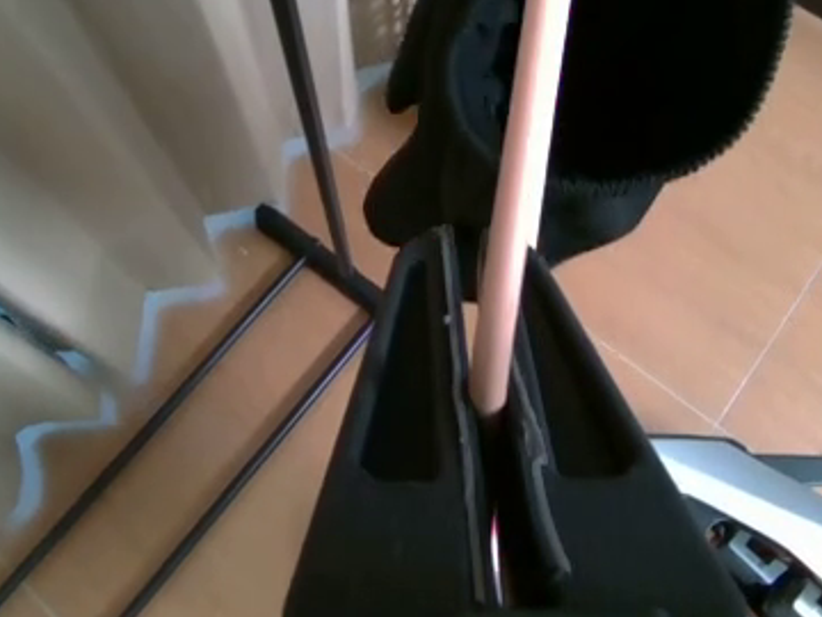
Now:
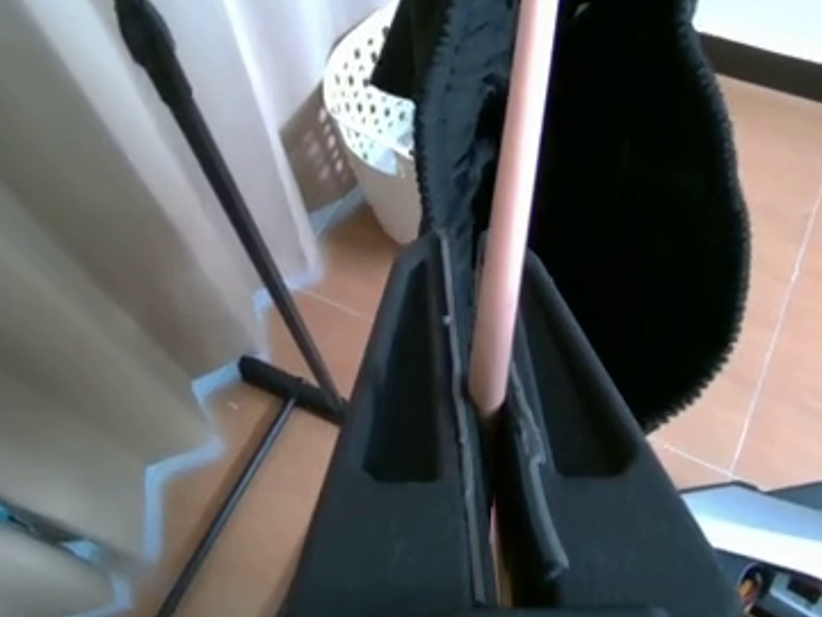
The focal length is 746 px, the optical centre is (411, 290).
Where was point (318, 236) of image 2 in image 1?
[361, 95]
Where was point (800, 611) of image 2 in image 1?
[752, 567]
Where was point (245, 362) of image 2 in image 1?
[262, 210]
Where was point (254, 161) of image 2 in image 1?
[317, 2]
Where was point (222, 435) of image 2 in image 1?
[227, 277]
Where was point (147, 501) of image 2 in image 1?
[143, 326]
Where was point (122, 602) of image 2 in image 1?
[107, 418]
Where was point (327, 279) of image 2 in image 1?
[361, 142]
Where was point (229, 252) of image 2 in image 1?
[270, 95]
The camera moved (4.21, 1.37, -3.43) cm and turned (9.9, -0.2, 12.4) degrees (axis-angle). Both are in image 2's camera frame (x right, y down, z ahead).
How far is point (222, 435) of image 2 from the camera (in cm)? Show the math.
Same point in image 1: (227, 277)
Lens distortion: small
With the camera's turn undone = (227, 277) rotated by (-9.9, 0.2, -12.4) degrees = (242, 446)
Shift in x = 242 - 222 = 20 px
Pixels from centre = 242 - 411 = -169 px
Depth = (focal length * move right - pixels from centre * move ahead) / shift = (746 * 4.21 - (-169) * (-3.43)) / 20 = (3140.66 - 579.67) / 20 = 2560.99 / 20 = 128.0 cm
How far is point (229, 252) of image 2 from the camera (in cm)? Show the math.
Same point in image 1: (270, 95)
Lens distortion: small
With the camera's turn undone = (270, 95) rotated by (-9.9, 0.2, -12.4) degrees = (252, 260)
Shift in x = 252 - 229 = 23 px
Pixels from centre = 252 - 411 = -159 px
Depth = (focal length * move right - pixels from centre * move ahead) / shift = (746 * 4.21 - (-159) * (-3.43)) / 23 = (3140.66 - 545.37) / 23 = 2595.29 / 23 = 112.8 cm
